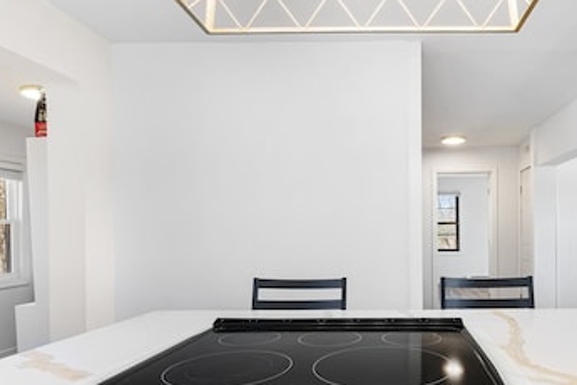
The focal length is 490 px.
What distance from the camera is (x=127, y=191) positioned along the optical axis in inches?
123

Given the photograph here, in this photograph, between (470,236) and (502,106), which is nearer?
(502,106)

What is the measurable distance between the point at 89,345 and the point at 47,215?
2.08 meters

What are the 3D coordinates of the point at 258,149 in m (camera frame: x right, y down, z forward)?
(-0.15, -0.24, 2.99)

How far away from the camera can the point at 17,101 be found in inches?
182

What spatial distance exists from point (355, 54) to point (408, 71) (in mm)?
327

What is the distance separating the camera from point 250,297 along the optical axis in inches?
116

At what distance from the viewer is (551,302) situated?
486 centimetres

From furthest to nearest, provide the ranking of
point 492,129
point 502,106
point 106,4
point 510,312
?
1. point 492,129
2. point 502,106
3. point 106,4
4. point 510,312

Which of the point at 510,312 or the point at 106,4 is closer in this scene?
the point at 510,312

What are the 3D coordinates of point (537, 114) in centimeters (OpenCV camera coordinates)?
(241, -76, 445)

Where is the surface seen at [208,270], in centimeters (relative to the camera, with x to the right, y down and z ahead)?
(-44, 47, 299)

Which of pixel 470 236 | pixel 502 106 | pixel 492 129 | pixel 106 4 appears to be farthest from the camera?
pixel 470 236

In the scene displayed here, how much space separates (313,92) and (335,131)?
0.84ft

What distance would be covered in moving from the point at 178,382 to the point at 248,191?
2093mm

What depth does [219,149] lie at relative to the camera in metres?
3.03

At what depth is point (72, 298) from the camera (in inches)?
118

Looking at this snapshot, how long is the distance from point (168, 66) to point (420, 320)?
234 cm

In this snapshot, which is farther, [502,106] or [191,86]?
[502,106]

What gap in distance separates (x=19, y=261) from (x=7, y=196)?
66 cm

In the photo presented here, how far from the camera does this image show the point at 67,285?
300cm

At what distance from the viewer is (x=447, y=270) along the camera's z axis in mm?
7964

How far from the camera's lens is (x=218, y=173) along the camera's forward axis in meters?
3.02
